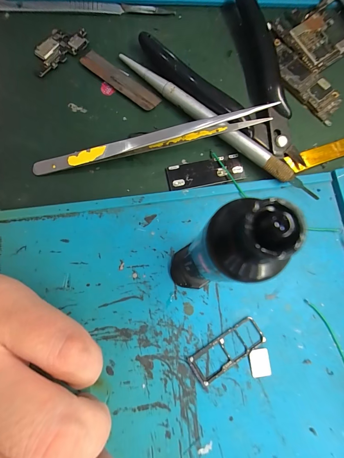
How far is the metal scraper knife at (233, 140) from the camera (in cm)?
13.6
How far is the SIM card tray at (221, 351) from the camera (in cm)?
11.5
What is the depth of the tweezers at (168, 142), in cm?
12.6
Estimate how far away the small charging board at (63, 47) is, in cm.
15.0
